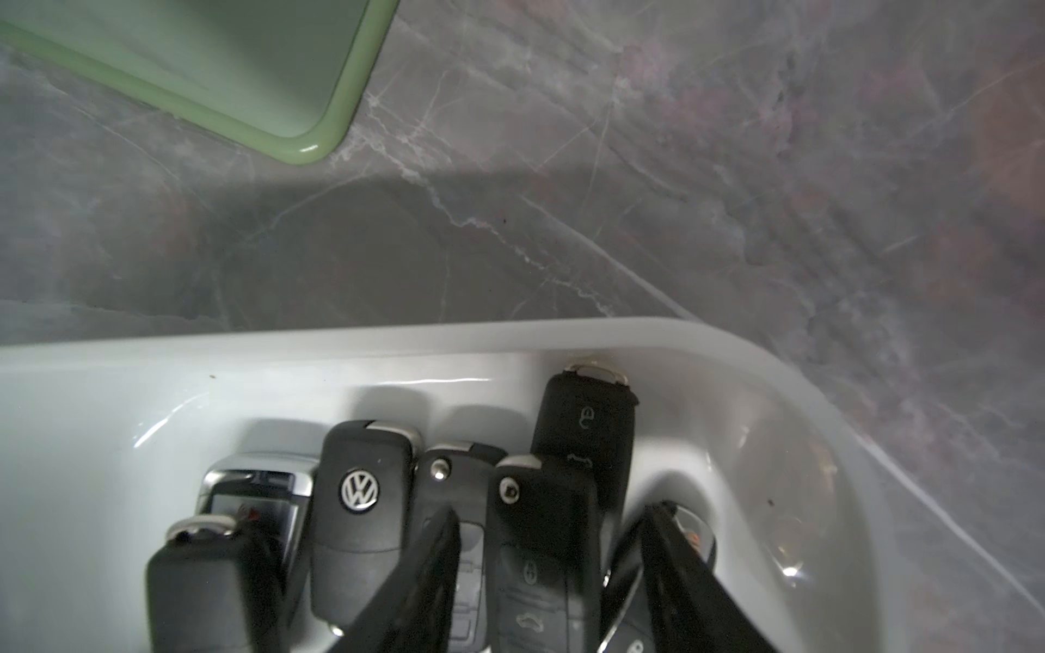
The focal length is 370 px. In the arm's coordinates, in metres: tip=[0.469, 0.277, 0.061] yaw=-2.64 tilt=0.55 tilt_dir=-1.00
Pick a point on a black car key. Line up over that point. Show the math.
Black car key: pixel (542, 509)
Where the gripper would land: (542, 505)
Offset right in the image ≈ 0.000 m
Offset up in the image ≈ -0.001 m
Image right, in the arm's axes = (cos(yaw), sin(yaw)) = (cos(-2.64), sin(-2.64)) = (-0.877, -0.481)
Image up, in the arm's axes = (-sin(yaw), cos(yaw)) = (0.481, -0.877)
Move = offset right × image right + offset up × image up = 0.000 × (-0.877, -0.481) + (-0.001) × (0.481, -0.877) = (0.000, 0.001) m
New position = tip + move = (0.469, 0.277) + (0.000, 0.001) = (0.469, 0.278) m
Length of the move = √(0.000² + 0.001²) = 0.001 m
Lined up to begin with (within 0.02 m)? 0.001 < 0.02, so yes
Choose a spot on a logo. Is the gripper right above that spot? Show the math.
Logo: pixel (361, 484)
Where the gripper would land: (542, 505)
Offset right in the image ≈ -0.061 m
Offset up in the image ≈ 0.001 m
Image right, in the arm's axes = (cos(yaw), sin(yaw)) = (cos(-2.64), sin(-2.64)) = (-0.877, -0.481)
Image up, in the arm's axes = (-sin(yaw), cos(yaw)) = (0.481, -0.877)
Move = offset right × image right + offset up × image up = -0.061 × (-0.877, -0.481) + 0.001 × (0.481, -0.877) = (0.054, 0.028) m
New position = tip + move = (0.469, 0.277) + (0.054, 0.028) = (0.523, 0.305) m
Length of the move = √(0.054² + 0.028²) = 0.061 m
Lined up (within 0.02 m)? 0.061 ≥ 0.02, so no
